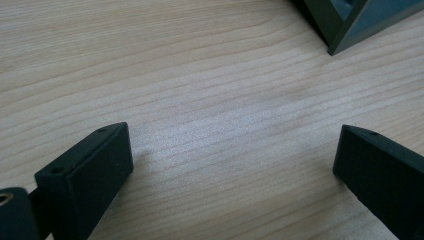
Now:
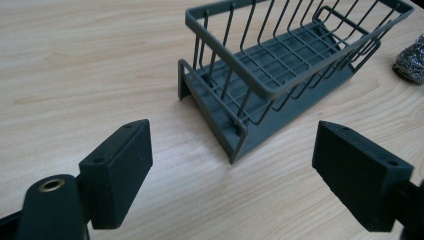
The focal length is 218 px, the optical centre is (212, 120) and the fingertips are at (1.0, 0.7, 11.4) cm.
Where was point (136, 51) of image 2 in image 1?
out of view
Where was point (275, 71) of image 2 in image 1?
out of view
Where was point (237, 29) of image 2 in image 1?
out of view
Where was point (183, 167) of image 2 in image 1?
[254, 53]
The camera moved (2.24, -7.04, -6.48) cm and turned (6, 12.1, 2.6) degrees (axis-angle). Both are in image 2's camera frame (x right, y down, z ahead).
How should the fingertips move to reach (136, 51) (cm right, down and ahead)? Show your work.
In image 1: out of view, so can't triangulate
Depth ≈ 27.2 cm
Right of the camera = (x − centre x) × depth ÷ focal length = (136 − 212) × 27.2 ÷ 218 = -9.5 cm
Down from the camera = (y − centre y) × depth ÷ focal length = (51 − 120) × 27.2 ÷ 218 = -8.6 cm
From the fingertips = (right, down, depth) − fingertips = (-9.5, -8.6, 27.2) − (1.0, 0.7, 11.4) = (-10.5, -9.3, 15.8) cm
Between the fingers? no
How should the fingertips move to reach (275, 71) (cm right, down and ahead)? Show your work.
In image 1: out of view, so can't triangulate
Depth ≈ 24.4 cm
Right of the camera = (x − centre x) × depth ÷ focal length = (275 − 212) × 24.4 ÷ 218 = 7.1 cm
Down from the camera = (y − centre y) × depth ÷ focal length = (71 − 120) × 24.4 ÷ 218 = -5.5 cm
From the fingertips = (right, down, depth) − fingertips = (7.1, -5.5, 24.4) − (1.0, 0.7, 11.4) = (6.1, -6.2, 13.0) cm
Between the fingers? no
